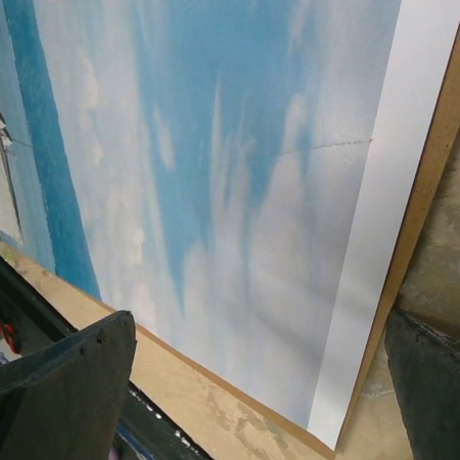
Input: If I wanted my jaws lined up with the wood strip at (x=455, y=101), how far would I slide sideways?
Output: right: 1.9 in
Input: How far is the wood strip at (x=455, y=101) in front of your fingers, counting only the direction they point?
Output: 0.7 in
